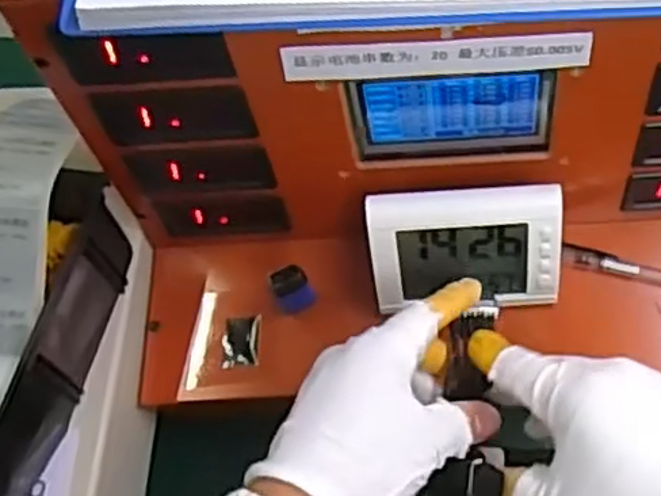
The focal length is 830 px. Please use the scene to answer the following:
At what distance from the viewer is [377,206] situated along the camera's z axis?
473mm

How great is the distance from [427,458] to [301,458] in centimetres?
5.9

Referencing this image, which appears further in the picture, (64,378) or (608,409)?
(64,378)

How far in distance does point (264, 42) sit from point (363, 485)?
0.210 metres

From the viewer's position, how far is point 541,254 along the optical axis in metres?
0.480

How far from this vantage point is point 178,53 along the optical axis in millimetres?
416

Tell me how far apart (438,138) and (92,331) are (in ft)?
0.763

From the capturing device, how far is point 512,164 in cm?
48.0

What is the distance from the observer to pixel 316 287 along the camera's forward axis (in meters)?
0.554

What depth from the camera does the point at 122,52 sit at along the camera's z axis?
41.5cm

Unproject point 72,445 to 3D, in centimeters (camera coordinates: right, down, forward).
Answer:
(-13.9, 10.7, 50.2)

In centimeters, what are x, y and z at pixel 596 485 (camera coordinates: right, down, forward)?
(11.2, 9.9, 34.5)

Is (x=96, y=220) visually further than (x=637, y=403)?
Yes

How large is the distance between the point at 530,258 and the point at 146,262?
0.801 ft

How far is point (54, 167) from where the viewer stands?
49.4 centimetres

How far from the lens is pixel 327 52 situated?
0.407 meters

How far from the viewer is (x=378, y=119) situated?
45.8 cm

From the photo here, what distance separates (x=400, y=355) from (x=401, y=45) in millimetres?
151

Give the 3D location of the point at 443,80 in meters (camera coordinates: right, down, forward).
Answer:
(0.060, -0.088, 0.427)

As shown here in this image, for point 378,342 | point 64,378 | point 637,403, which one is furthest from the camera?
point 64,378

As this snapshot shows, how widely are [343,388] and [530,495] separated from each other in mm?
97

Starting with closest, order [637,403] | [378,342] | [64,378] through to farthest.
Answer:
[637,403] → [378,342] → [64,378]
